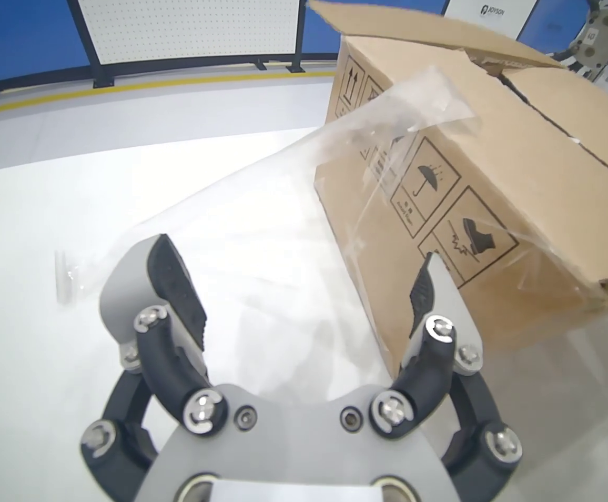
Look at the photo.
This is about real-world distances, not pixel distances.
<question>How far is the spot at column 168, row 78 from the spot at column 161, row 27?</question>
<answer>32.4 cm or so.</answer>
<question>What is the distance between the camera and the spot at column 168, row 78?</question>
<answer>The spot at column 168, row 78 sits about 178.8 cm away.</answer>
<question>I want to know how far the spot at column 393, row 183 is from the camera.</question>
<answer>The depth is 17.3 cm.</answer>
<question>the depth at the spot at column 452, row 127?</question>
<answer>The spot at column 452, row 127 sits about 12.8 cm away.</answer>
